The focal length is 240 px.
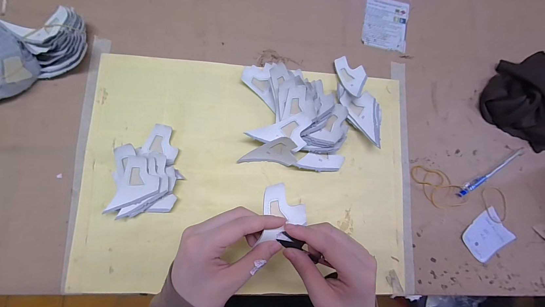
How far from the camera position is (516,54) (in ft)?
1.282

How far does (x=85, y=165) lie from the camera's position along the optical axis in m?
0.324

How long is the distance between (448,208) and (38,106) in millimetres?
595

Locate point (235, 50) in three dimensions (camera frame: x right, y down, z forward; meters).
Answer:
(-0.054, -0.153, 0.364)

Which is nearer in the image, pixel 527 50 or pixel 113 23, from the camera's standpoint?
pixel 113 23

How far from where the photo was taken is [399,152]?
37.2 cm

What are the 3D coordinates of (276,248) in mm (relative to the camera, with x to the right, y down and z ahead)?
(4, 91, 234)

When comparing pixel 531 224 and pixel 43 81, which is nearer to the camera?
pixel 43 81

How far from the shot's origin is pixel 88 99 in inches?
13.22

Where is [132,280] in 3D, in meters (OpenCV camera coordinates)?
(-0.179, 0.162, 0.313)

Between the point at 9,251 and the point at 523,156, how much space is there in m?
0.731

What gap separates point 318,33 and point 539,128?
14.98 inches

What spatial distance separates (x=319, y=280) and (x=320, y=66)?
0.292m

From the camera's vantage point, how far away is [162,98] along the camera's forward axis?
1.129 ft

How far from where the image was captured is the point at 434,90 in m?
0.388

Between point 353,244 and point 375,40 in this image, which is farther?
point 375,40

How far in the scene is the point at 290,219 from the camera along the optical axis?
0.247 meters

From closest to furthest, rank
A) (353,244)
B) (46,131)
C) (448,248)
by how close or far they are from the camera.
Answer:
(353,244), (46,131), (448,248)

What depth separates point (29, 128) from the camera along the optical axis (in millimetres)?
322

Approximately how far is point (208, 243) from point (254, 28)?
1.027ft

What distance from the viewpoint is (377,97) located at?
378 mm

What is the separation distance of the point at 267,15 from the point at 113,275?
417mm

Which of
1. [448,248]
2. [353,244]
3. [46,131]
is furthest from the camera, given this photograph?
[448,248]
